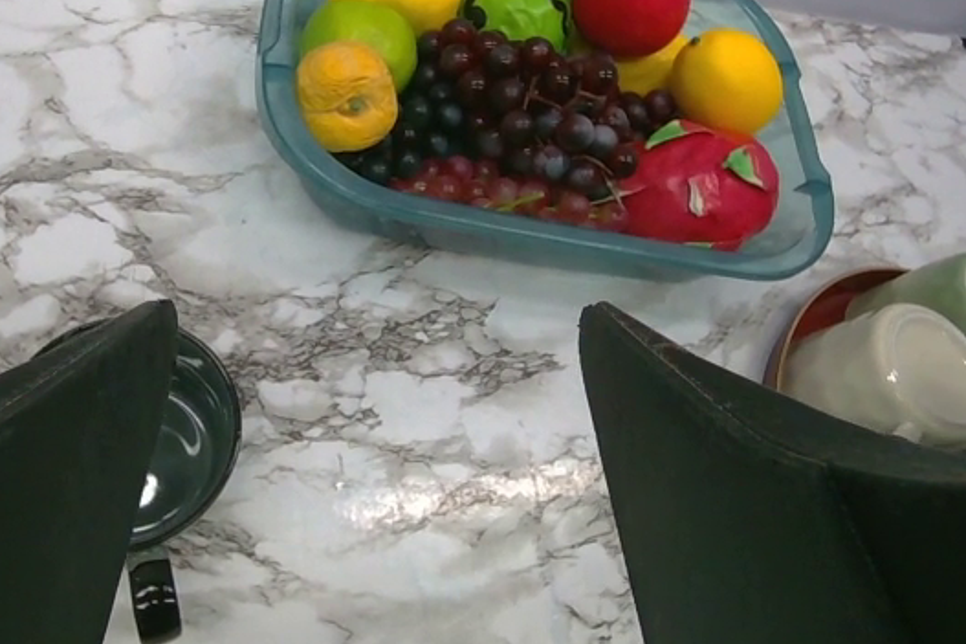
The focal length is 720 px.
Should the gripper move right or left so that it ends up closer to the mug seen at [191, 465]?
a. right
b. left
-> b.
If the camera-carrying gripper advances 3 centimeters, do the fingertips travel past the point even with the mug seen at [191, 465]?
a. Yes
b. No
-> b.
